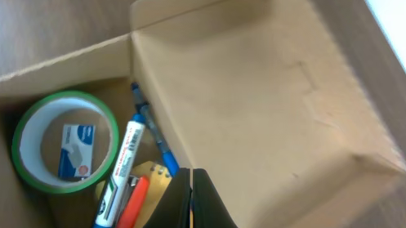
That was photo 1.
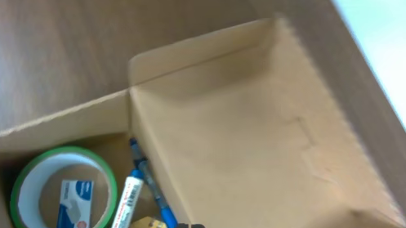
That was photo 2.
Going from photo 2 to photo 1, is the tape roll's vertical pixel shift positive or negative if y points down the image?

negative

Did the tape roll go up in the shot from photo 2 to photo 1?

yes

